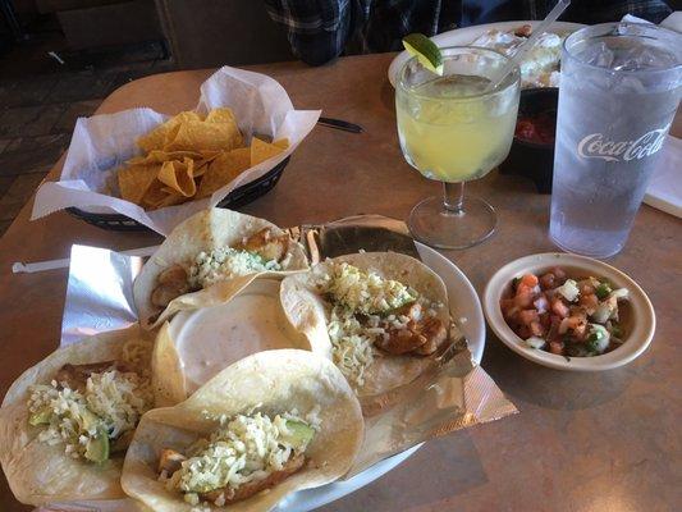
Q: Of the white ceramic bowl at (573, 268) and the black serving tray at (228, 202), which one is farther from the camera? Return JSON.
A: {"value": "black serving tray"}
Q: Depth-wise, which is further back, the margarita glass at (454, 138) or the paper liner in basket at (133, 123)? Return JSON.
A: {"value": "paper liner in basket"}
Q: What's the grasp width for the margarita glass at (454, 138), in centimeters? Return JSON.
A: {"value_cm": 9.0}
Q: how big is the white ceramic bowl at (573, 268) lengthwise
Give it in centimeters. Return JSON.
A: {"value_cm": 12.3}
